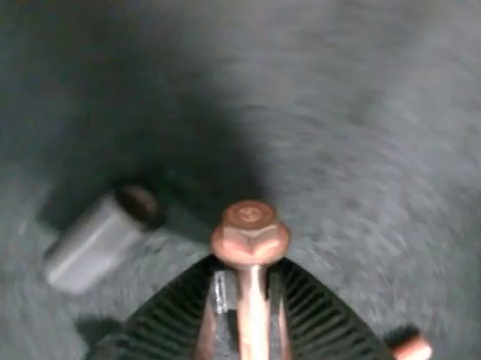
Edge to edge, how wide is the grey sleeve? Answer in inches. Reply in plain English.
Roughly 0.7 inches.
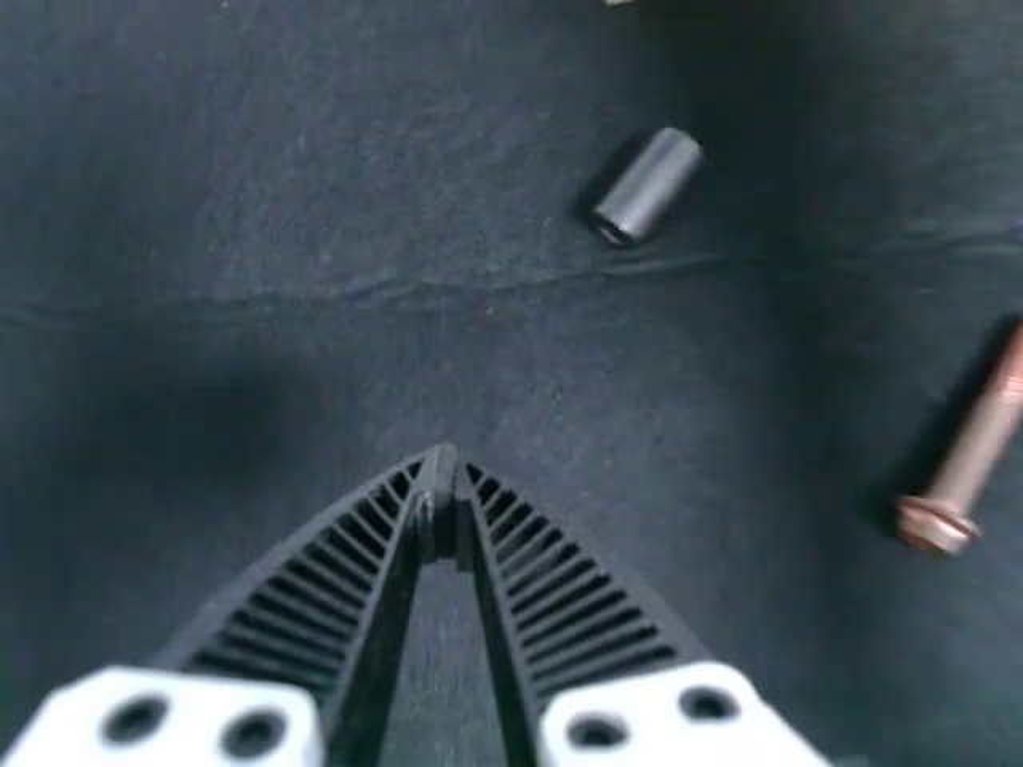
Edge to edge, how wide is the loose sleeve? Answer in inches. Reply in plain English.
Roughly 0.7 inches.
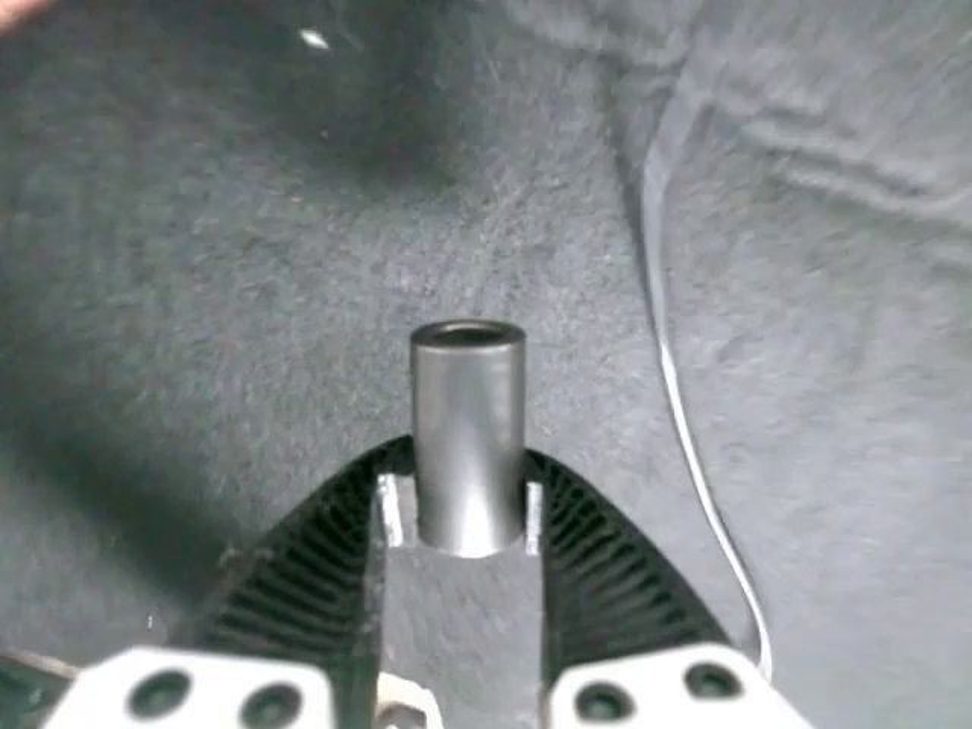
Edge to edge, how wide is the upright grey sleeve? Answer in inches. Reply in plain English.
Roughly 0.7 inches.
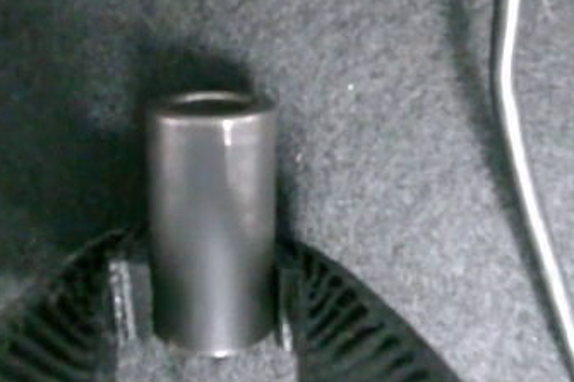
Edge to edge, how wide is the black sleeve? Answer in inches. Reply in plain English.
Roughly 0.7 inches.
